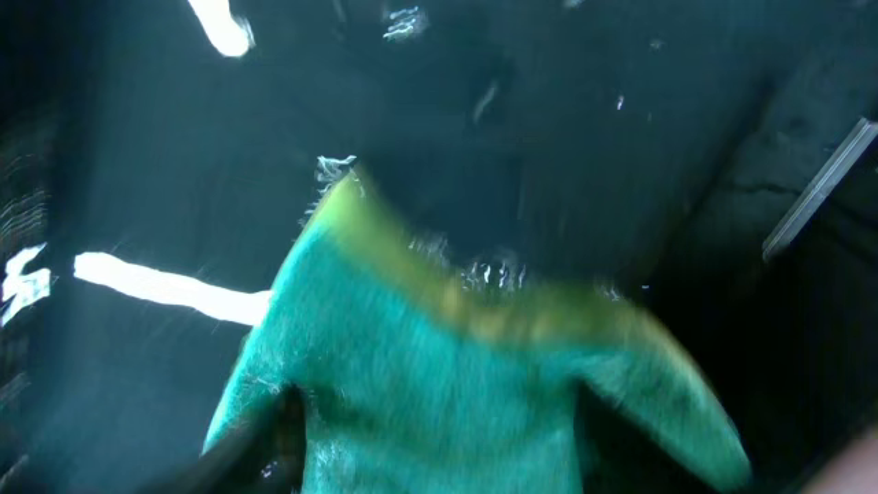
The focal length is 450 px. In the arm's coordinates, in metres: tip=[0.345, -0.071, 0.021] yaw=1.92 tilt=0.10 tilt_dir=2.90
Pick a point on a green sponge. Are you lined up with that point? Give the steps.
Green sponge: at (453, 384)
Spot straight below the gripper: (436, 402)
Error right in the picture ≈ 0.004 m
Error up in the picture ≈ 0.004 m
Picture right, in the arm's axes = (cos(yaw), sin(yaw)) = (cos(1.92), sin(1.92)) = (-0.342, 0.940)
Picture up, in the arm's axes = (-sin(yaw), cos(yaw)) = (-0.940, -0.342)
Move = error right × picture right + error up × picture up = 0.004 × (-0.342, 0.940) + 0.004 × (-0.940, -0.342) = (-0.005, 0.002) m
Goal = tip + move = (0.345, -0.071) + (-0.005, 0.002) = (0.340, -0.069) m
Distance to move = √((-0.005)² + 0.002²) = 0.005 m
Lined up (within 0.02 m)? 0.005 < 0.02, so yes
